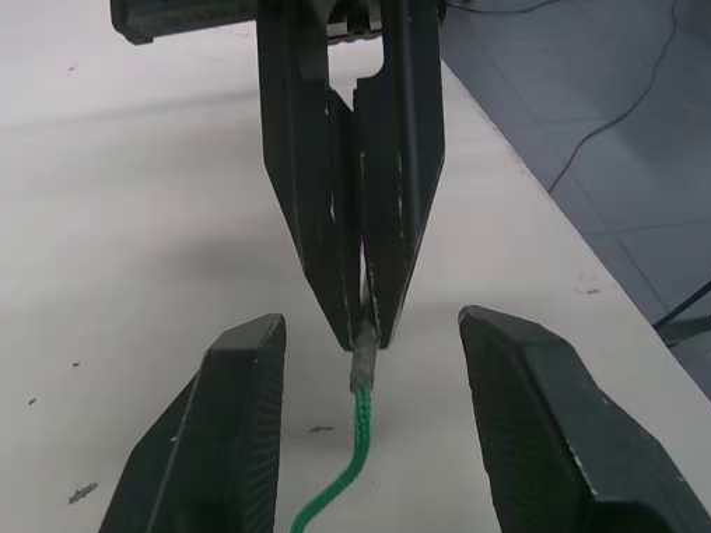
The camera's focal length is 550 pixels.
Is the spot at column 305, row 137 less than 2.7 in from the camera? No.
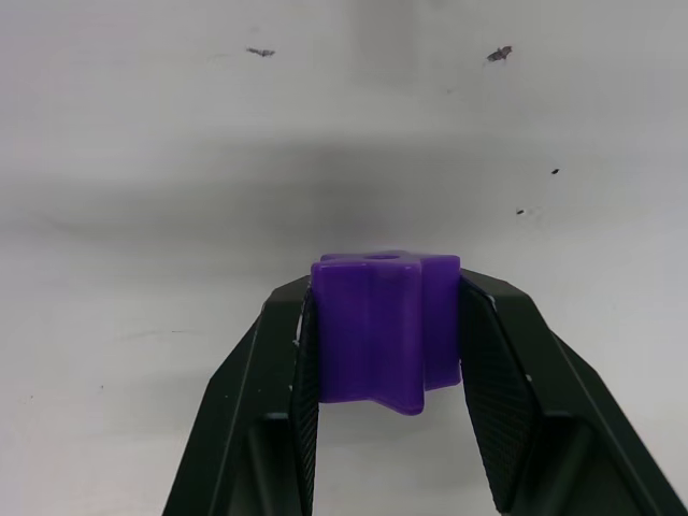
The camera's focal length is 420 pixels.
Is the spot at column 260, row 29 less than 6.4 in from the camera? Yes.
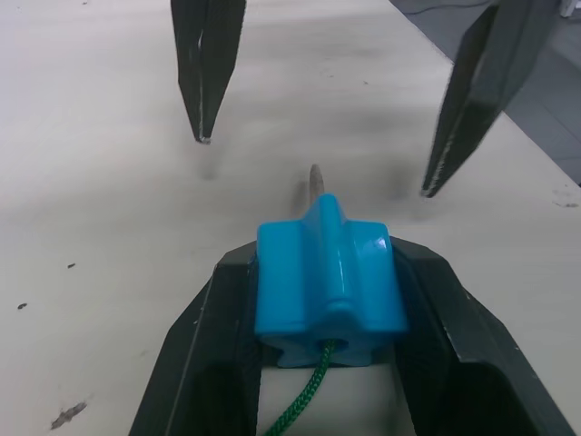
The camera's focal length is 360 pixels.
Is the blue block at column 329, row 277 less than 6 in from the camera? Yes.
